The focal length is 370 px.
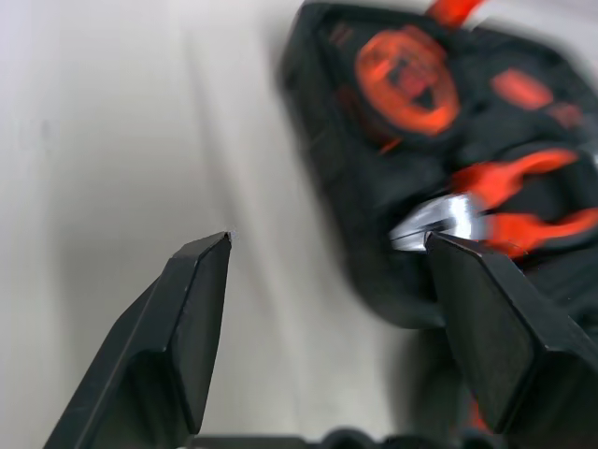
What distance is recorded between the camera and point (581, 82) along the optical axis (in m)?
0.227

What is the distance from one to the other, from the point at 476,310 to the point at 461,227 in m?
0.077

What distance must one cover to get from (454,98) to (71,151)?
0.528ft

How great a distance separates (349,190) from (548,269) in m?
0.096

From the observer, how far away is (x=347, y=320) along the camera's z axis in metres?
0.147

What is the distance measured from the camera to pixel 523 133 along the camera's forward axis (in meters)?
0.183

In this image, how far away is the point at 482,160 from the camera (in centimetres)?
16.5

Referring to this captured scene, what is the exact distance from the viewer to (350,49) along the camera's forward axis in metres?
0.155

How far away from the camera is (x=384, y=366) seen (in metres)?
0.146

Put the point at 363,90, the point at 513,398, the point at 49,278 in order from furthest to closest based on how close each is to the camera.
the point at 363,90, the point at 49,278, the point at 513,398

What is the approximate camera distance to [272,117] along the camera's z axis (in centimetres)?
16.7

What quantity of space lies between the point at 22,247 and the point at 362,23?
15.9cm

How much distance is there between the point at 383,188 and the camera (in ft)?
0.474

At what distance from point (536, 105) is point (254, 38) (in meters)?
0.155

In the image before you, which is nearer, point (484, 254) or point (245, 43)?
point (484, 254)

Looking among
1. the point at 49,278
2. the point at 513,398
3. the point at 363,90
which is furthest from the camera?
the point at 363,90

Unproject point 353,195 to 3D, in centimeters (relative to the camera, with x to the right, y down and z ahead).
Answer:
(2.1, -1.2, 14.2)

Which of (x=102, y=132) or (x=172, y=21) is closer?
(x=102, y=132)

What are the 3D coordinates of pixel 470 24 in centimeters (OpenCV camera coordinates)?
(9.6, -11.4, 20.4)

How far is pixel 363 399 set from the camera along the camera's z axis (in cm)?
13.7

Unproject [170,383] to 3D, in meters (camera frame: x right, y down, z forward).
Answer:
(-0.022, 0.027, 0.063)

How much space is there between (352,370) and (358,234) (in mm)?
52

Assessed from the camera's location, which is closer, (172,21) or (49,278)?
(49,278)
